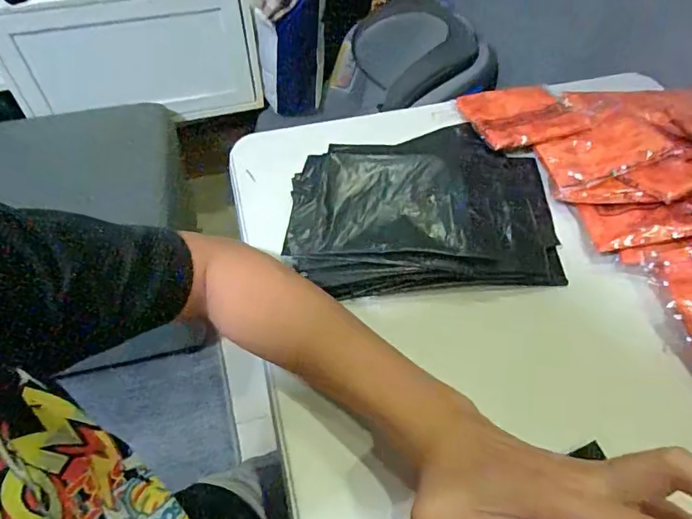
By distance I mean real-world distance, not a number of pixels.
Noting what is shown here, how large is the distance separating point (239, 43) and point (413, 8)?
1.437ft

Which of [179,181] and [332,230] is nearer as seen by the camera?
[332,230]

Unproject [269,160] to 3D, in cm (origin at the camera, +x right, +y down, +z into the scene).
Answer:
(-9.7, -12.5, 61.1)

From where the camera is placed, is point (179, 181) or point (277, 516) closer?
point (277, 516)

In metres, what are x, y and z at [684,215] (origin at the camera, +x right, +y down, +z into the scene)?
(0.325, -0.042, 0.464)

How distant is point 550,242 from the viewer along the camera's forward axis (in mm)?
495

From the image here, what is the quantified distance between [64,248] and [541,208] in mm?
448

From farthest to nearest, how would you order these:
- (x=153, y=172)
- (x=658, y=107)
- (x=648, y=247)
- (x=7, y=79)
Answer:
(x=153, y=172), (x=7, y=79), (x=658, y=107), (x=648, y=247)

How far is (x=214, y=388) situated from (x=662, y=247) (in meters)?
1.00

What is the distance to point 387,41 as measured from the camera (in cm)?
125.5

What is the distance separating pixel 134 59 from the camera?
117.8 centimetres

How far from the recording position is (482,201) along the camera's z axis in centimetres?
49.1

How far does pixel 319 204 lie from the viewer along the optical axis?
0.50 meters

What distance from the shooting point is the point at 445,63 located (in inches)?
46.90

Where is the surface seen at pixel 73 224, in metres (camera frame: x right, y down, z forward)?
(-0.196, -0.025, 0.348)

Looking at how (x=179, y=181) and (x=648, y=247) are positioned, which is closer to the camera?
(x=648, y=247)

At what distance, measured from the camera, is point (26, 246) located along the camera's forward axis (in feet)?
1.11

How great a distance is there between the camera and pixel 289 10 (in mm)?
1137

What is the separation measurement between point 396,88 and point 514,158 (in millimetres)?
806

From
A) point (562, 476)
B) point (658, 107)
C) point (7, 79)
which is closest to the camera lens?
point (562, 476)

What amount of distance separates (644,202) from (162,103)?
1.15 meters

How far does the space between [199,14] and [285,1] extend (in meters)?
0.21

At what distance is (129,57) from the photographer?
1.17 meters
